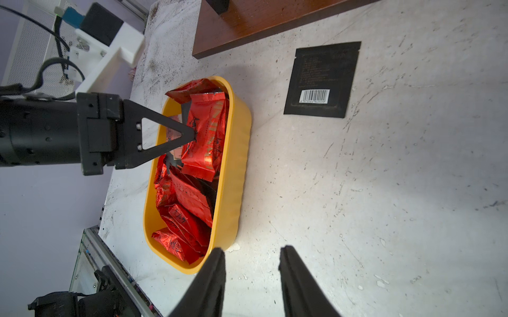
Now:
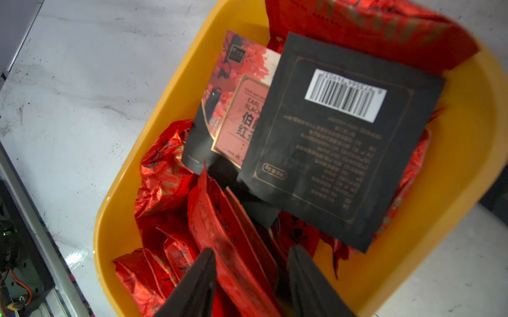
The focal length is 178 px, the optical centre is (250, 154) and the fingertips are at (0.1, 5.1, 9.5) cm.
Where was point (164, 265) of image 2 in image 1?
[169, 217]
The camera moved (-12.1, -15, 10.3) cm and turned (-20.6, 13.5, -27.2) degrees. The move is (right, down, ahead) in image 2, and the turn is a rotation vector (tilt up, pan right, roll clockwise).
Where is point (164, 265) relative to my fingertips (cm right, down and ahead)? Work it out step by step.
In image 1: (169, 217)
Lens distortion: small
Without the rotation = (169, 217) rotated by (20.6, -13.5, 27.2) degrees = (107, 97)
Parallax in y = 97 − 265 = -168 px
Pixels from centre = 97 − 154 = -57 px
Depth = (focal length × move down − pixels from centre × move ahead) / parallax = (178 × (-15) − (-57) × 10.3) / (-168) = (-2670 − (-587.1)) / (-168) = -2082.9 / (-168) = 12.4 cm
Right of the camera ≈ -6.0 cm
Down from the camera ≈ 7.2 cm
From the fingertips = (right, down, depth) − fingertips = (-6.0, 7.2, 12.4) − (0.1, 5.1, 9.5) = (-6.1, 2.1, 2.9) cm
Would closing now pinch that exact spot? no
